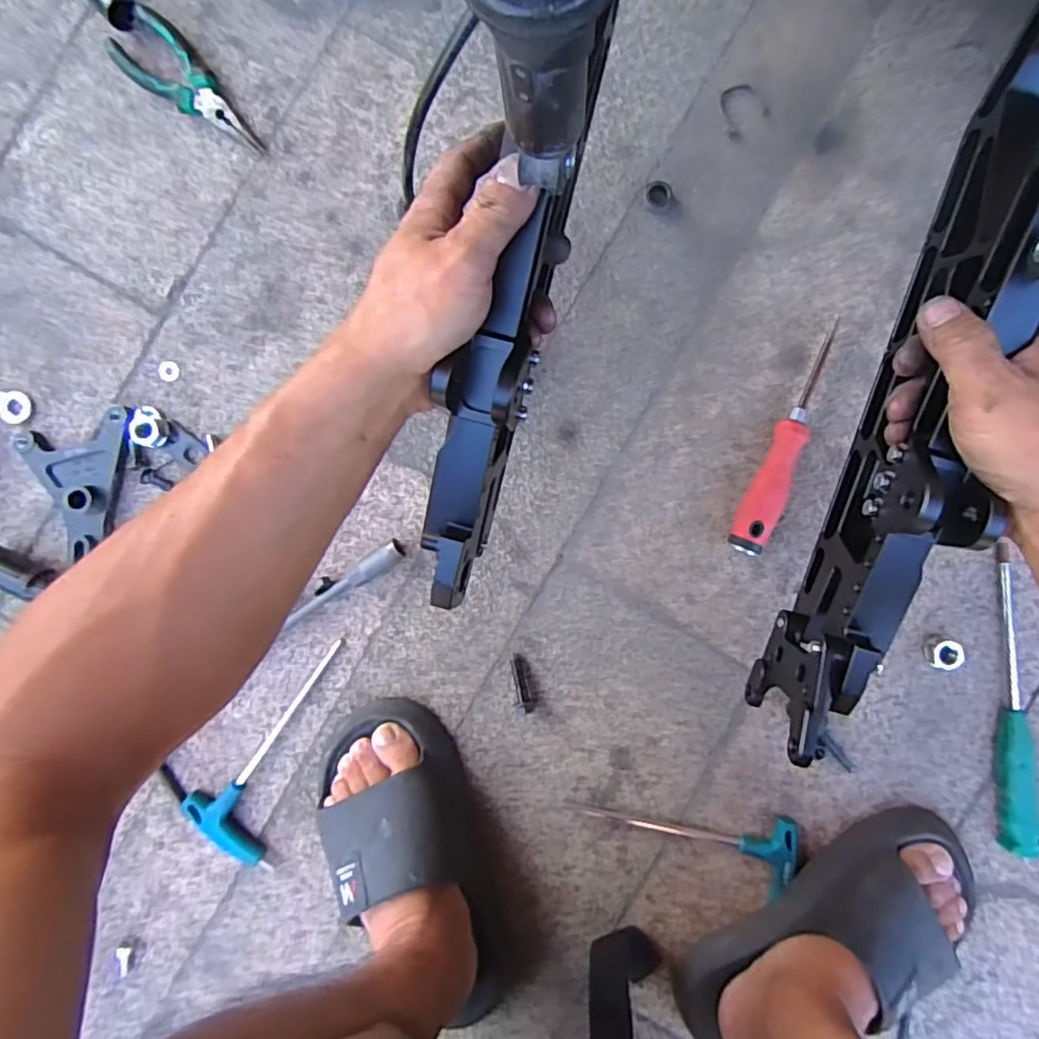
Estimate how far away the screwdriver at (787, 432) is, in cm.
50.0
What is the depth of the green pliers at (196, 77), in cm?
52.4
